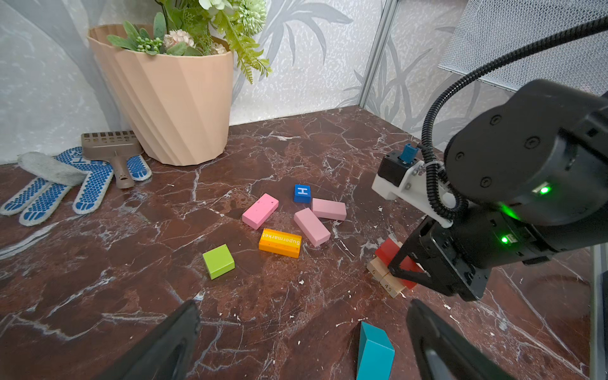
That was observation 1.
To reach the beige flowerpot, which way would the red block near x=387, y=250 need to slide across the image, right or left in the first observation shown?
left
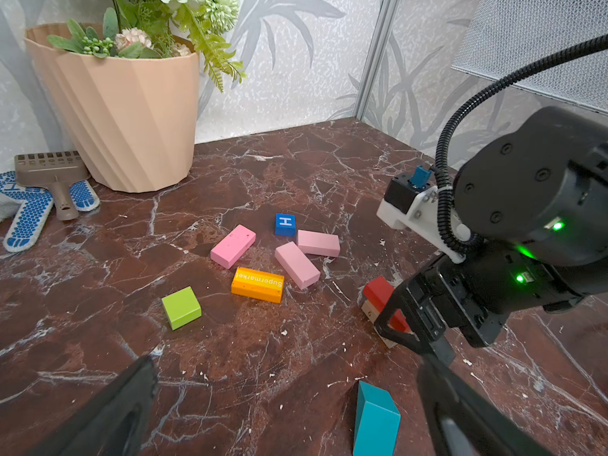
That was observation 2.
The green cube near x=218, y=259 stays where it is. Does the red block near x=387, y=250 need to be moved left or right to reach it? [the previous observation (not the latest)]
left
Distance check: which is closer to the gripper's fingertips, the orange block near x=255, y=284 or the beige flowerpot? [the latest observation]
orange block
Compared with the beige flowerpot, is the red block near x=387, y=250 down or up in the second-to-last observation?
down
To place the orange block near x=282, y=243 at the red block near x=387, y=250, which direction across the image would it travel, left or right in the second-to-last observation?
right
